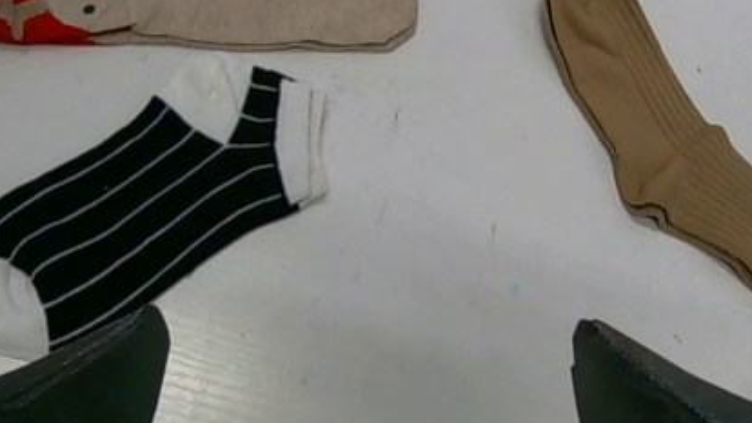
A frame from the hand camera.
**Question:** Placing cropped thumbnails of the striped sock at pixel column 89, row 242 and the brown sock at pixel column 682, row 178 side by side in their original left-to-right order, which would be at the left end, the striped sock at pixel column 89, row 242 or the brown sock at pixel column 682, row 178?
**Answer:** the striped sock

**Question:** Should the operator aim the camera further right or left to push the brown sock at pixel column 682, row 178 out of the frame sooner?
**Answer:** left

